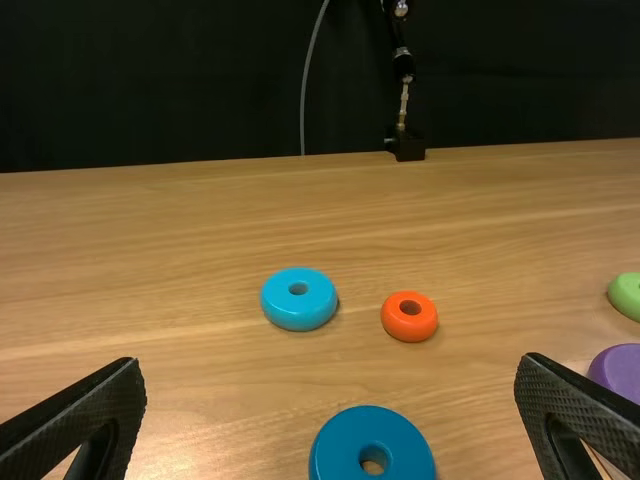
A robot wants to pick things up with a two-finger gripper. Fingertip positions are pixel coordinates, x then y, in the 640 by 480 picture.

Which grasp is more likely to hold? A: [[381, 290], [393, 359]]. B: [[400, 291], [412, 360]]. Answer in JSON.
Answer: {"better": "B", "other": "slips"}

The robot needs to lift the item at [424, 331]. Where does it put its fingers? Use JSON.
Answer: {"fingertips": [[366, 313], [450, 332]]}

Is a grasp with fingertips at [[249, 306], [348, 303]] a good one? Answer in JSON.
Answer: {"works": true}

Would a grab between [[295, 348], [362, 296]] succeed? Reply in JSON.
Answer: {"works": false, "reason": "slips"}

